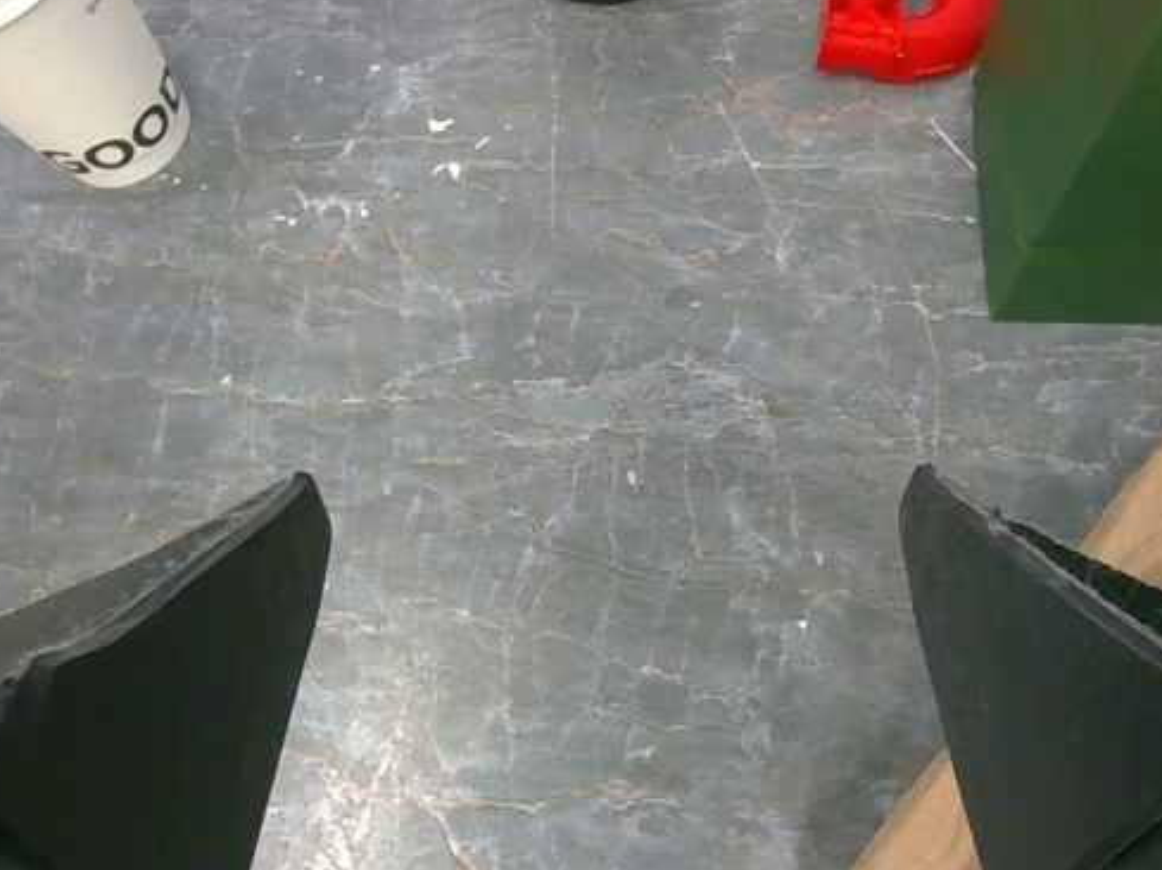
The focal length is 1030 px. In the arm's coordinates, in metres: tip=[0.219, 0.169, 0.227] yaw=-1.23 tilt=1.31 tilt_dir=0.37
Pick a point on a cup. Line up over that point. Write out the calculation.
Cup: at (43, 48)
Where the gripper would land: (683, 694)
Offset right in the picture: about -0.223 m
Offset up in the picture: about 0.216 m
Picture right, in the arm's axes = (cos(yaw), sin(yaw)) = (cos(-1.23), sin(-1.23)) = (0.334, -0.942)
Picture up, in the arm's axes = (-sin(yaw), cos(yaw)) = (0.942, 0.334)
Move = offset right * picture right + offset up * picture up = -0.223 * (0.334, -0.942) + 0.216 * (0.942, 0.334) = (0.129, 0.282) m
New position = tip + move = (0.219, 0.169) + (0.129, 0.282) = (0.348, 0.451) m
Distance to move = sqrt(0.129^2 + 0.282^2) = 0.310 m
Already lined up (within 0.02 m)? 0.310 >= 0.02, so no
